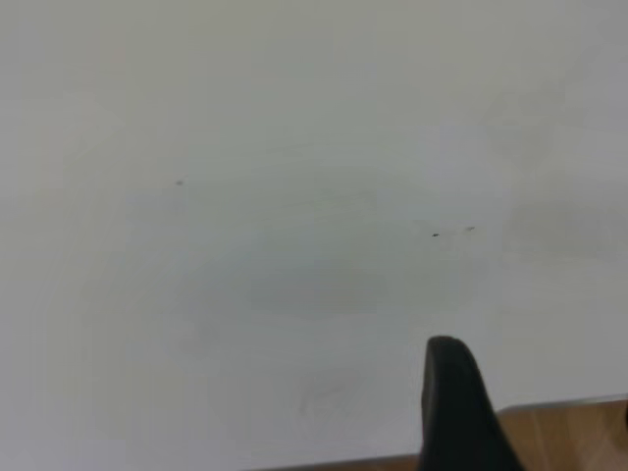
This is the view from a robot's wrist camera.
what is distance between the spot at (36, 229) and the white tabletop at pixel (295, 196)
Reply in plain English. ~20.6 cm
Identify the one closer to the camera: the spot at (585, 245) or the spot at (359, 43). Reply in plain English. The spot at (585, 245), by the look of it.
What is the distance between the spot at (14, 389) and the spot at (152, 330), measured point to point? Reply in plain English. They're about 10.0 cm apart.
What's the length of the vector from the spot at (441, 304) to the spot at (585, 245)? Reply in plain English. About 12.1 cm apart.
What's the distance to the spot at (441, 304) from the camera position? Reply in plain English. The depth is 44.1 cm.
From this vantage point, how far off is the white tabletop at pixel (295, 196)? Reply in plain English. That's 48.6 cm.
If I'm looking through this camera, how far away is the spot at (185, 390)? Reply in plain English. The depth is 41.9 cm.
